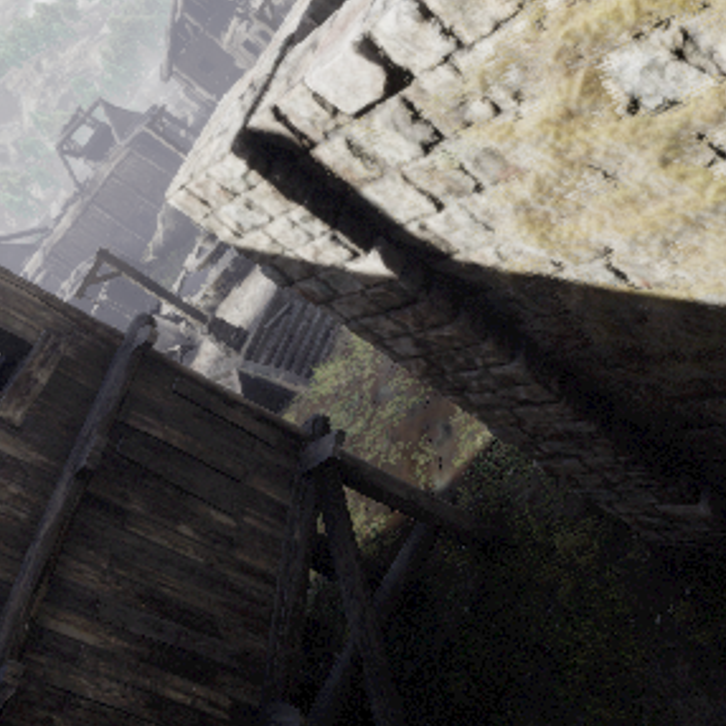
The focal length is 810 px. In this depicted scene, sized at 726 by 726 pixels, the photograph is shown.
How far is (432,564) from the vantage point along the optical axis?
14635 mm

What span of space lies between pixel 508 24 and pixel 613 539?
8.67 meters

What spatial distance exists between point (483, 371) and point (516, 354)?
0.41 meters

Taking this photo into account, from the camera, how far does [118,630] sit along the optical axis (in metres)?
8.18

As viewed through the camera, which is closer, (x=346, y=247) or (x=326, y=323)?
(x=346, y=247)

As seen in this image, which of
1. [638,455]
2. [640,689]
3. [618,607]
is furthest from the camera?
[618,607]

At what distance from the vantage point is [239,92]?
6.58 metres

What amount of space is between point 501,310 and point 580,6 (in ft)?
10.8

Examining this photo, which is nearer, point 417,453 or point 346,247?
point 346,247

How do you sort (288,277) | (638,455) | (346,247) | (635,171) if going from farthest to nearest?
(638,455)
(288,277)
(346,247)
(635,171)

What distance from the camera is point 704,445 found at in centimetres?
766

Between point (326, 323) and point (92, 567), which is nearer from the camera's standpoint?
point (92, 567)

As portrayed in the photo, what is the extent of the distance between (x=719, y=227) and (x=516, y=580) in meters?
8.40

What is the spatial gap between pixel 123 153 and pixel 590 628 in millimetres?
48120

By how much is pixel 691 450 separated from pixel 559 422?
130 cm

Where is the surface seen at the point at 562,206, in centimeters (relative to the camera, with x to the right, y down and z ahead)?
(131, -106, 530)

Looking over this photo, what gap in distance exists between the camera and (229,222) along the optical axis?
669 centimetres

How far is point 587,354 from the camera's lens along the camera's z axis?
697 centimetres

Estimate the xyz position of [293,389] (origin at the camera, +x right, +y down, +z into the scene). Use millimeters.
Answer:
(-1923, 594, 22415)

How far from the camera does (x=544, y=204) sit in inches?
210

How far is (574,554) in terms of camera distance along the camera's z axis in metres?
11.6

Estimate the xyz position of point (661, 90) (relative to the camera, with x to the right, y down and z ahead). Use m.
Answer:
(1.58, -1.47, 4.19)

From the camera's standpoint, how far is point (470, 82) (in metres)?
4.59
